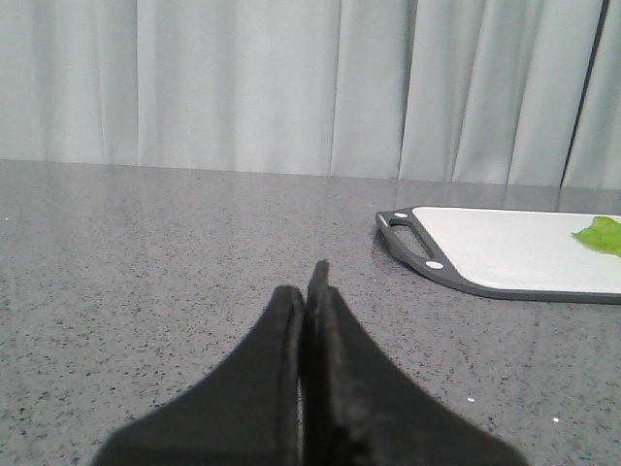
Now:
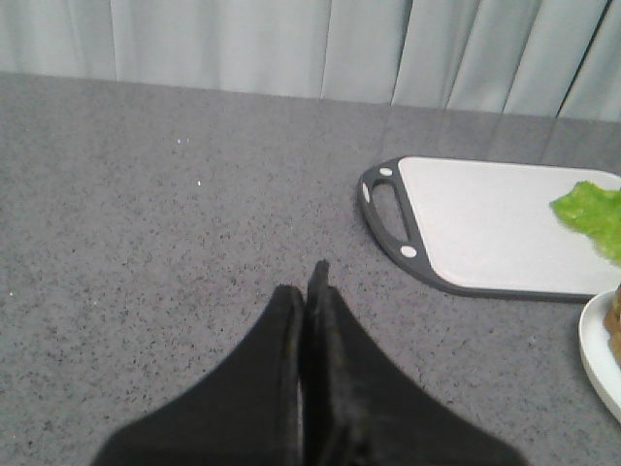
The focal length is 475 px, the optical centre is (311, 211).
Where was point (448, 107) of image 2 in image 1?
[454, 179]
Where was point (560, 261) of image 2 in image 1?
[596, 272]
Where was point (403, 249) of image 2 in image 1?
[428, 263]
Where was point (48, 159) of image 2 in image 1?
[67, 210]
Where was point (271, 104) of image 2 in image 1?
[283, 179]
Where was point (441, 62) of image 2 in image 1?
[442, 137]
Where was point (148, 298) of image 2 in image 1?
[163, 299]
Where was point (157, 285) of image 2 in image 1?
[172, 290]
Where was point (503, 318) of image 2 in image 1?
[547, 316]
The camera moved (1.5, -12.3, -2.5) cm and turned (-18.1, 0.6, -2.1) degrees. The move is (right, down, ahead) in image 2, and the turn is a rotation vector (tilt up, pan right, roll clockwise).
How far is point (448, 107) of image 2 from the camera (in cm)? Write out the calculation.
In image 1: (454, 179)
Lens distortion: small
Without the rotation = (454, 179) rotated by (18.1, -0.6, 2.1) degrees = (463, 26)
Shift in y = 26 - 107 = -81 px
Pixels from centre = 26 - 211 = -185 px
Depth = (focal length * move down - pixels from centre * move ahead) / shift = (475 * (-12.3) - (-185) * (-2.5)) / (-81) = (-5842.5 - 462.5) / (-81) = -6305 / (-81) = 77.8 cm
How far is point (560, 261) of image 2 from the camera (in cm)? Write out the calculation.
In image 1: (596, 272)
Lens distortion: small
Without the rotation = (596, 272) rotated by (18.1, -0.6, 2.1) degrees = (591, 131)
Shift in y = 131 - 261 = -130 px
Pixels from centre = 131 - 211 = -80 px
Depth = (focal length * move down - pixels from centre * move ahead) / shift = (475 * (-12.3) - (-80) * (-2.5)) / (-130) = (-5842.5 - 200) / (-130) = -6042.5 / (-130) = 46.5 cm
